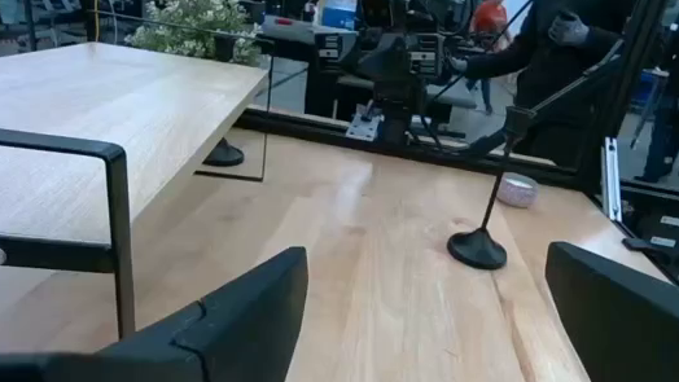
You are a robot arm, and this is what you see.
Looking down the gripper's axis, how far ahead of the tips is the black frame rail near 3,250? ~22 millimeters
